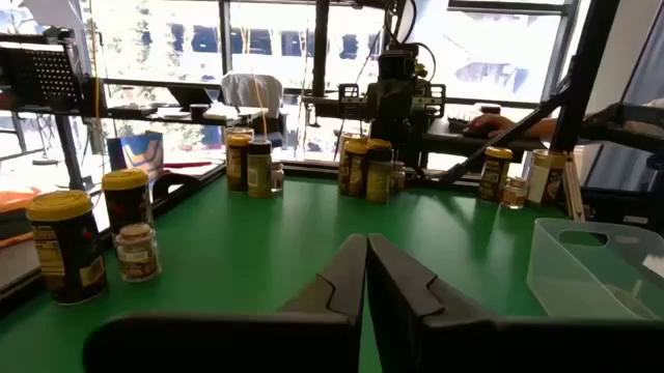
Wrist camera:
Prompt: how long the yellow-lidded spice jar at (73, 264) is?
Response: I make the yellow-lidded spice jar at (73, 264) about 0.113 m.

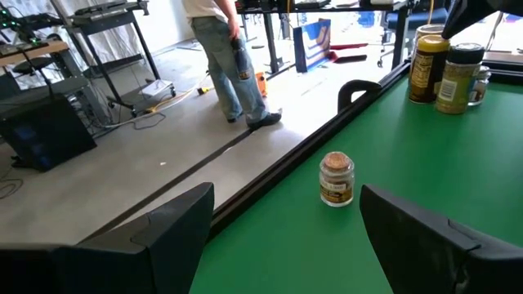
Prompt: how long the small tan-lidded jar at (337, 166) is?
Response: I make the small tan-lidded jar at (337, 166) about 0.067 m.

